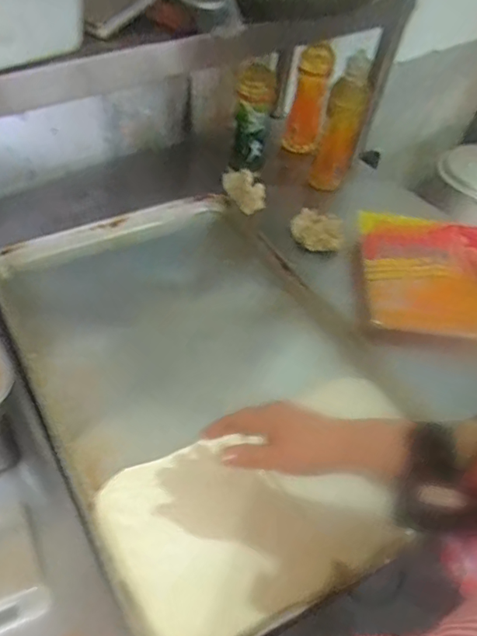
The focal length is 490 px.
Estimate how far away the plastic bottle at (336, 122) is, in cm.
90.7
